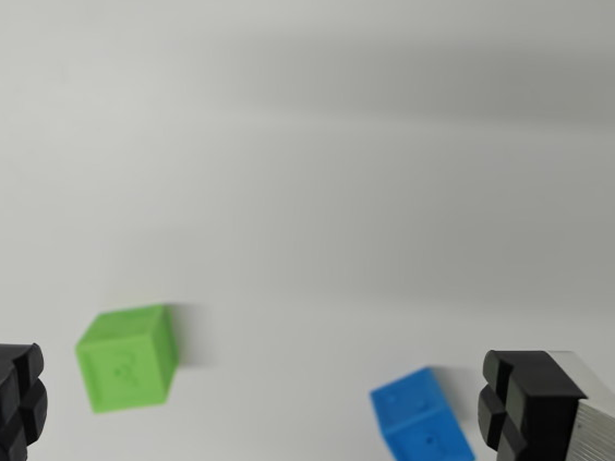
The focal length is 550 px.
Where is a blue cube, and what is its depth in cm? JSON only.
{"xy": [421, 424], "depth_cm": 40.5}
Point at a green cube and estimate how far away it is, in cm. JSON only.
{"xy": [125, 356], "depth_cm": 38.9}
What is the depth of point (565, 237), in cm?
41.3
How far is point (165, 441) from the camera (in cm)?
46.8
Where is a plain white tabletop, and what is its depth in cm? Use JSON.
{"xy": [266, 149], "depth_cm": 40.0}
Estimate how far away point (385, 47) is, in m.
0.380
